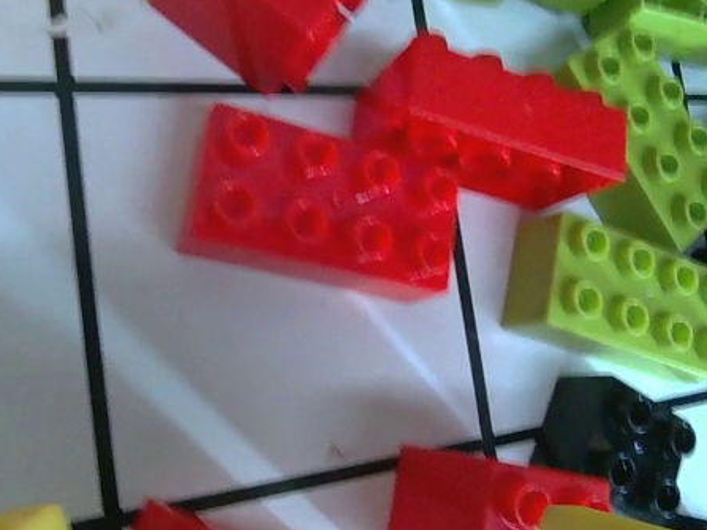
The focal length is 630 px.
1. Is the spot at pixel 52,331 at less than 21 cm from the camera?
yes
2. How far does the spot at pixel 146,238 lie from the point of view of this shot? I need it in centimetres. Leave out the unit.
14.4
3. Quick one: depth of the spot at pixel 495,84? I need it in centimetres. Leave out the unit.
15.5
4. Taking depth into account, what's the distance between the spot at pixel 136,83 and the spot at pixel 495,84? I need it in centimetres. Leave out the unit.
8.6
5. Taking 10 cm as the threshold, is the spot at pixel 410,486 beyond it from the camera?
yes
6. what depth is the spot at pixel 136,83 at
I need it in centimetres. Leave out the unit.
15.0
